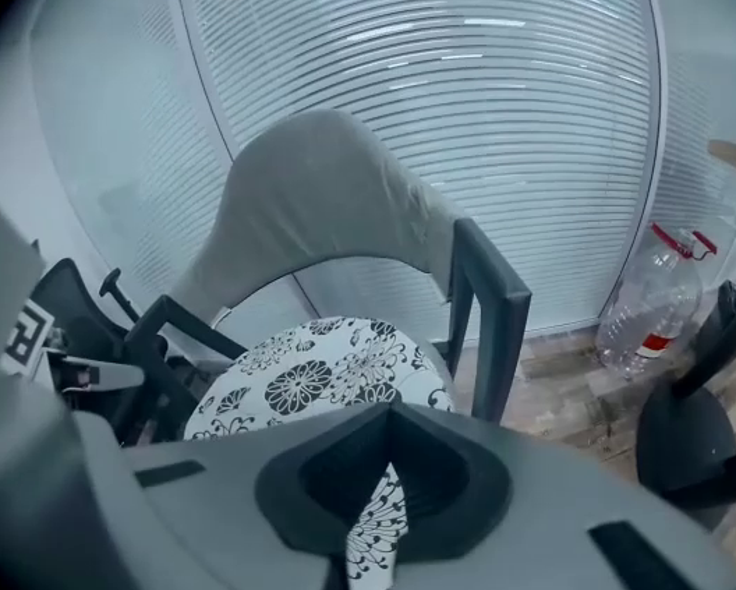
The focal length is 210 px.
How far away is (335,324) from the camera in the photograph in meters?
0.336

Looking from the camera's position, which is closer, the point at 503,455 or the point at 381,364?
the point at 503,455

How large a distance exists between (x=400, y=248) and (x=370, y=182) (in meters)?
0.117

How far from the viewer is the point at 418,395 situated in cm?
20.0

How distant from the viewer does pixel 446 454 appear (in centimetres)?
5.9

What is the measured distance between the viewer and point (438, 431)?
0.222ft

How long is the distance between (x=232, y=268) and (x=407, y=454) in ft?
1.514

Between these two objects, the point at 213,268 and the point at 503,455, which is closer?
the point at 503,455

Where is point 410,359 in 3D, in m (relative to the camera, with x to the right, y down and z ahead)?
(0.049, 0.076, 0.237)

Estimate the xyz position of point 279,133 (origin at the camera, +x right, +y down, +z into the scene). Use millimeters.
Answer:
(-159, -276, 307)

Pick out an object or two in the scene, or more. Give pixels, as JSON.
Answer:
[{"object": "cushion", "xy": [317, 378]}, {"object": "chair", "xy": [322, 208]}]

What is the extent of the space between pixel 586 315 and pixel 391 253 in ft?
2.785

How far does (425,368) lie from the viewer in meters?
0.221

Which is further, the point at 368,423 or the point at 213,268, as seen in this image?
the point at 213,268

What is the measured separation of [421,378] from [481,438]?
16.1 cm

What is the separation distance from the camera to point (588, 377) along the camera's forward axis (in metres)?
0.473

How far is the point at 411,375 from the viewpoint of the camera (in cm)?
21.9

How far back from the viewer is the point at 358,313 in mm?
683
